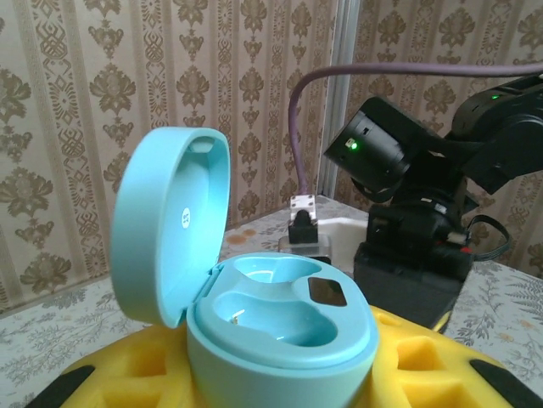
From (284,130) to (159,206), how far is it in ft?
2.564

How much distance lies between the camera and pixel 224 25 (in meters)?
0.602

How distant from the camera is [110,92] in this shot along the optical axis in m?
0.503

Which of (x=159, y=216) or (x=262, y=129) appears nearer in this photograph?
(x=159, y=216)

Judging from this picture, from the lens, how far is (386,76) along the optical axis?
0.789 meters

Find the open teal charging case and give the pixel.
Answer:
(271, 326)

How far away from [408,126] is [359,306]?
0.225 metres

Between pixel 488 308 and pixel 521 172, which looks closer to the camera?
pixel 521 172

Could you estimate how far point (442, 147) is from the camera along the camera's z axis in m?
0.252

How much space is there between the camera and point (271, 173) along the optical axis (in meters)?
0.826

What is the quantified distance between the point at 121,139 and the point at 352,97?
0.587 meters

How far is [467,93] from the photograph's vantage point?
679mm

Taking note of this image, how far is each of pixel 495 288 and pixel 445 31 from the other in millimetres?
517

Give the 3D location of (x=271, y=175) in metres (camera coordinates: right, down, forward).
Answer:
(-0.008, -0.072, 0.825)

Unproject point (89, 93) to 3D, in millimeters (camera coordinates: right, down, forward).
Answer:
(-273, -164, 483)

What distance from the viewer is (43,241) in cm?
50.1

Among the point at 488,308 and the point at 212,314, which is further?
the point at 488,308

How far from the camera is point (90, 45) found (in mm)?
465
